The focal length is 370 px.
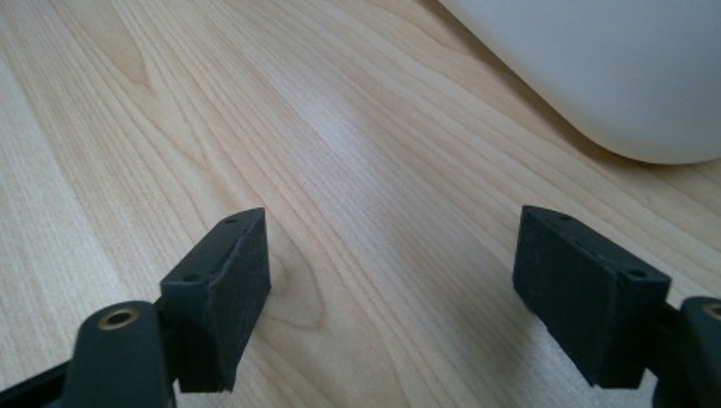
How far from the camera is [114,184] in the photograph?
120 millimetres

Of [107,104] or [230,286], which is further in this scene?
[107,104]

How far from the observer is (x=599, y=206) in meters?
0.115

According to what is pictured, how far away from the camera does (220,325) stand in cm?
6.2

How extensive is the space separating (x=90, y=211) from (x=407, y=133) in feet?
0.348

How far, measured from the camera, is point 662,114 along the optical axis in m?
0.101

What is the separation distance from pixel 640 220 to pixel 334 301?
0.097 m

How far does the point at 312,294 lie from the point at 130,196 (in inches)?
2.69

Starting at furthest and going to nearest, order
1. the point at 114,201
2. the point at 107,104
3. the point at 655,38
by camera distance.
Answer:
the point at 107,104, the point at 114,201, the point at 655,38

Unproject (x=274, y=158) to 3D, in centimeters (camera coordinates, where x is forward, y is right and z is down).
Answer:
(12.5, -2.9, -1.6)

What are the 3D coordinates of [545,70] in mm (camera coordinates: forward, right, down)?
(118, 60, -44)

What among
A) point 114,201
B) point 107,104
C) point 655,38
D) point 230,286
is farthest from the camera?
point 107,104

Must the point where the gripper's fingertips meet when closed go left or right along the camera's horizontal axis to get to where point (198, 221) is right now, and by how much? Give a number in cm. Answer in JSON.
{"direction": "left", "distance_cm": 5.8}

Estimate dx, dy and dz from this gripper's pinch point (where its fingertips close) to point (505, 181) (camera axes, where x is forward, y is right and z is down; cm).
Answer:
(0.8, 3.9, -1.6)

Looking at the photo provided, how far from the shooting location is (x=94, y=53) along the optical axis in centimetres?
15.3

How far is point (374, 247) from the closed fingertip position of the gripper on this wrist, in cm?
0.7

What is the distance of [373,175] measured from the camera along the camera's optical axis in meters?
0.121

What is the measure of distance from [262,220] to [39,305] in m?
0.071

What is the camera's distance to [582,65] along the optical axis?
0.107 m

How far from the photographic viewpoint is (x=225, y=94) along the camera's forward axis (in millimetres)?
140

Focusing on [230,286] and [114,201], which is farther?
[114,201]

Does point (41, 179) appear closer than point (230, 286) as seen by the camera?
No

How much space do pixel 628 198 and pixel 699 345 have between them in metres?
0.078

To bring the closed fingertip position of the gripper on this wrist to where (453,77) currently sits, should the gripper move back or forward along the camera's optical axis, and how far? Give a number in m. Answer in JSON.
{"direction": "forward", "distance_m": 0.033}

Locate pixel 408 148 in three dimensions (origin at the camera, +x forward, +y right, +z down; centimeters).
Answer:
(12.7, 1.7, -1.9)

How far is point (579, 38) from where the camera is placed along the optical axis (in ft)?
0.341

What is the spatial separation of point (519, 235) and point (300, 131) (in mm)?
80
